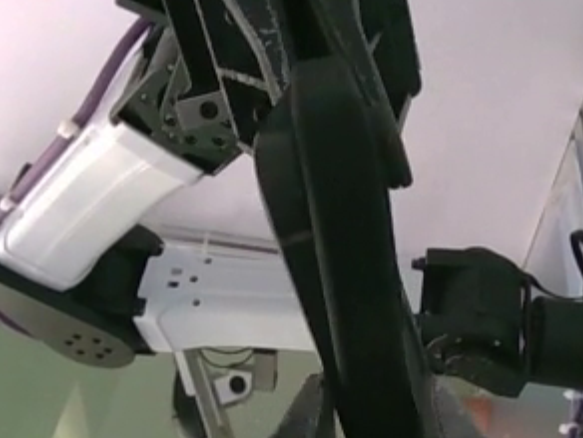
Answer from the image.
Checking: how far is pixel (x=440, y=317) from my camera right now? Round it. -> Roughly 51 centimeters.
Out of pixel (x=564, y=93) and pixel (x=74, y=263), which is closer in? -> Pixel (x=74, y=263).
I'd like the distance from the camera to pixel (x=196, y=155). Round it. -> Roughly 40 centimeters.
